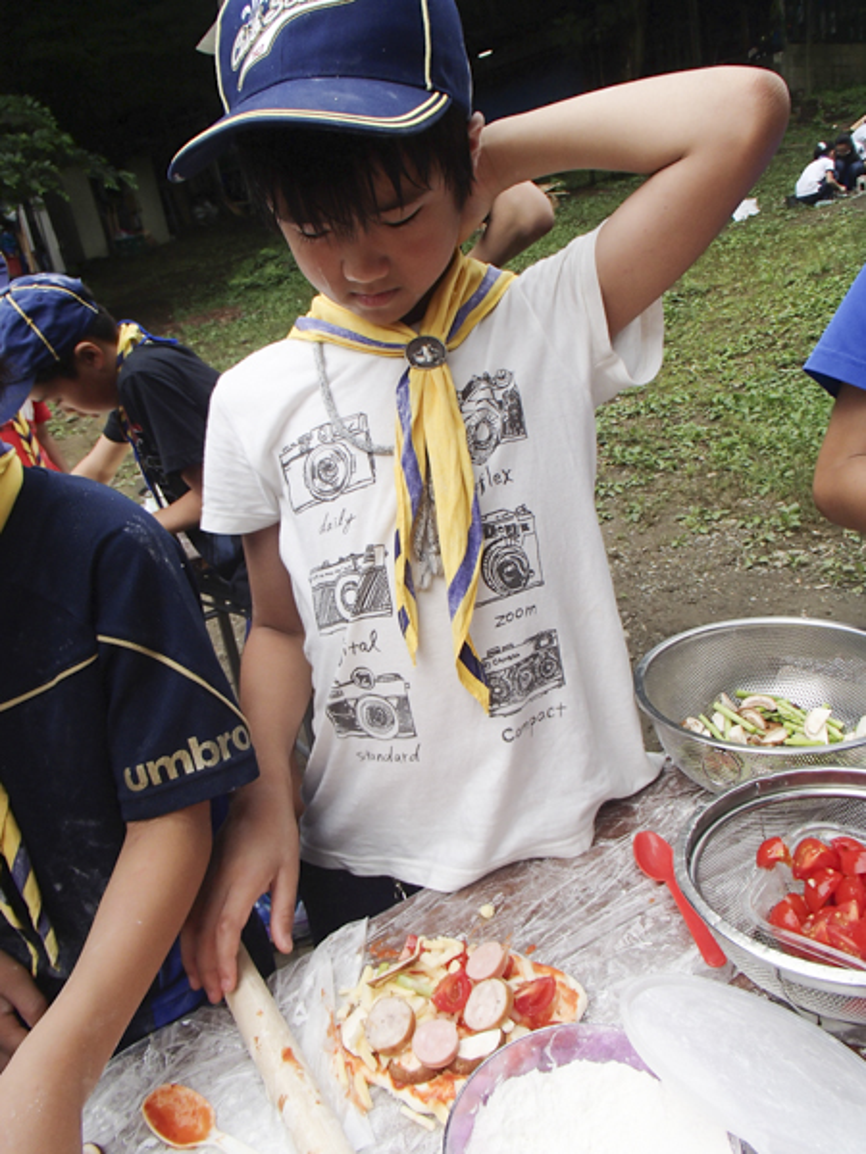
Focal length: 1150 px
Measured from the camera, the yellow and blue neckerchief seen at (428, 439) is 951mm away.
